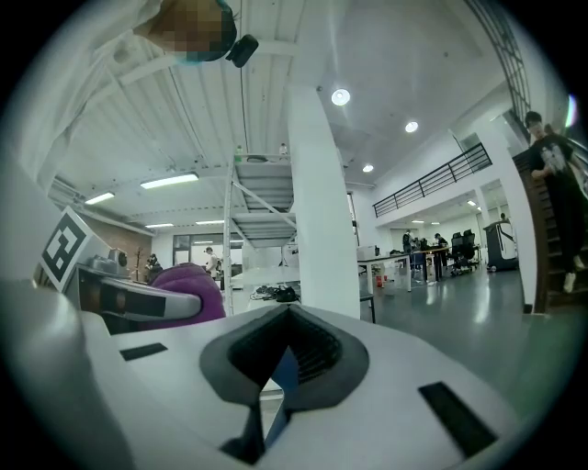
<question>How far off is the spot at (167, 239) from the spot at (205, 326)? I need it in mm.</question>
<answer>roughly 5838 mm</answer>
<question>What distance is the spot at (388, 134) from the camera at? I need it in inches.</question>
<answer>roughly 129.0 in</answer>
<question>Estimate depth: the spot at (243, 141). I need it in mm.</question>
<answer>roughly 1856 mm</answer>
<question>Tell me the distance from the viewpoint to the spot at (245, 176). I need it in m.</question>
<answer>roughly 1.112 m</answer>
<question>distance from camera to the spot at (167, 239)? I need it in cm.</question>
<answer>roughly 397.2 cm</answer>
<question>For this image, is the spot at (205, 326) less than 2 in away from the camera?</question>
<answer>no</answer>
